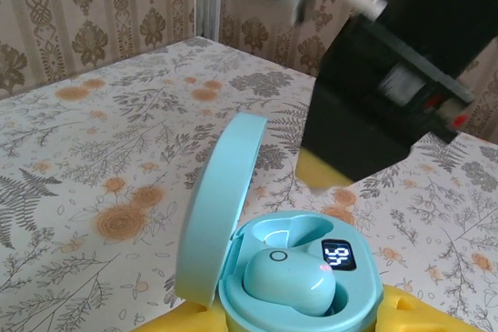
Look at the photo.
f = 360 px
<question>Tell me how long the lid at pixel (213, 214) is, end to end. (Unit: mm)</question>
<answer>Roughly 45mm</answer>
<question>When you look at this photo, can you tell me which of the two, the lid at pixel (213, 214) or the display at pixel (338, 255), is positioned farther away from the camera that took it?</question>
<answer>The display</answer>
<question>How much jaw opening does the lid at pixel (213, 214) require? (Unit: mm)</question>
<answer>Roughly 11mm</answer>
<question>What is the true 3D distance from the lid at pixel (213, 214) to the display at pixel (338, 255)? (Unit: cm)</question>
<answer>Roughly 4.0cm</answer>
